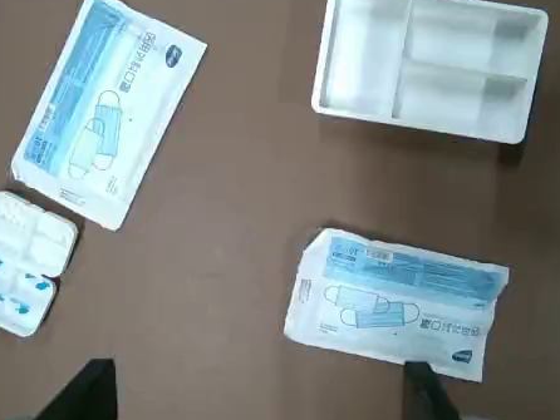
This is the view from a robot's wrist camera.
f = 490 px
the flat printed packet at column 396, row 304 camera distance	56.8 cm
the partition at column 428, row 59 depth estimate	55.1 cm
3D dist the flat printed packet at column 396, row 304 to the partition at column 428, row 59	28.5 cm
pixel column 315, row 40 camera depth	55.6 cm
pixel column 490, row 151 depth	55.9 cm
